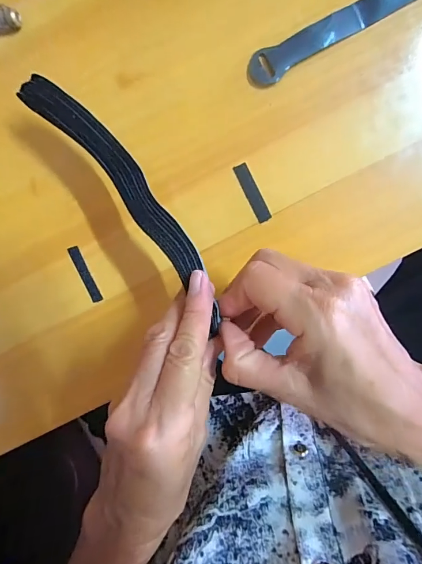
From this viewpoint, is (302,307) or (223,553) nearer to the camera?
(302,307)

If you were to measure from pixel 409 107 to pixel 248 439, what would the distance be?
0.275m

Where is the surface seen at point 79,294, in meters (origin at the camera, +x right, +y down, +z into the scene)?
(-0.105, 0.009, 0.308)

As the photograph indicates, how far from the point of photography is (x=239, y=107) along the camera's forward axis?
0.908 feet

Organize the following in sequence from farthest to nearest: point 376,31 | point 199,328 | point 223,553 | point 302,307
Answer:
point 376,31, point 223,553, point 199,328, point 302,307

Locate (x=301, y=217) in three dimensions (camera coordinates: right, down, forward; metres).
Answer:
(0.070, -0.050, 0.288)

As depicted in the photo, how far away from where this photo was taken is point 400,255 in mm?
286

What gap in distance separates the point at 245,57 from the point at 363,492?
0.306 m

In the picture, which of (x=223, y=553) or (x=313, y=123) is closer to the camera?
(x=223, y=553)

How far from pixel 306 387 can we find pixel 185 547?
4.84 inches

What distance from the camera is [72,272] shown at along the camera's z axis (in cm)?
30.6

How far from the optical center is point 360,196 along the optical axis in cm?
28.4

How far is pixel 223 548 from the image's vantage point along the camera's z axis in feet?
0.742

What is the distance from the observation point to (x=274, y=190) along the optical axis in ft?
0.940

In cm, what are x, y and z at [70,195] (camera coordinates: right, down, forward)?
(-11.0, -6.9, 29.8)

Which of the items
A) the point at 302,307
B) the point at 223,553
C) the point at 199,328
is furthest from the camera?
the point at 223,553

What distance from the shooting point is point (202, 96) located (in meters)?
0.278

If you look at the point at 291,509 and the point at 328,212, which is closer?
the point at 291,509

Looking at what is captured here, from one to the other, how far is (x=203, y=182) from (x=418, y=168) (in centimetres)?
16.5

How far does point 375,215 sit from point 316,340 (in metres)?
0.159

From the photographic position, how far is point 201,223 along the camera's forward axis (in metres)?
0.289

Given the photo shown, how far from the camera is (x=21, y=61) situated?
27.8 centimetres

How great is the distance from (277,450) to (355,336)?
0.490ft
